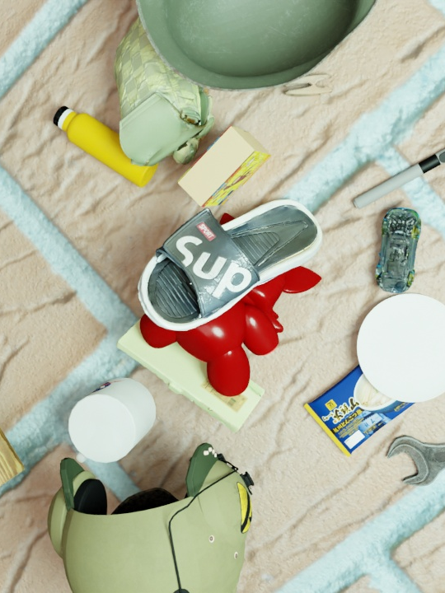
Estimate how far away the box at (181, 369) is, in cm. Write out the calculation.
Edges: (127, 330), (252, 412)
True size ≈ 19.2 cm
Apparent size = √((252 - 127)² + (412 - 330)²) = 149 px
Focal length ≈ 760 px
Depth = focal length · true size / apparent size = 760 · 19.2 / 149 = 97.9 cm
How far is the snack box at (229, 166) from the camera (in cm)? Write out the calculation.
Edges: (254, 138), (192, 199)
True size ≈ 10.5 cm
Apparent size = √((254 - 192)² + (199 - 138)²) = 87 px
Depth = focal length · true size / apparent size = 760 · 10.5 / 87 = 91.7 cm
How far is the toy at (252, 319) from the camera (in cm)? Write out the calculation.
Edges: (291, 204), (187, 353)
True size ≈ 22.6 cm
Apparent size = √((291 - 187)² + (353 - 204)²) = 182 px
Depth = focal length · true size / apparent size = 760 · 22.6 / 182 = 94.4 cm
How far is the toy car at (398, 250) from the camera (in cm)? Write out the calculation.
Edges: (404, 207), (392, 293)
True size ≈ 10.6 cm
Apparent size = √((404 - 392)² + (293 - 207)²) = 87 px
Depth = focal length · true size / apparent size = 760 · 10.6 / 87 = 92.6 cm
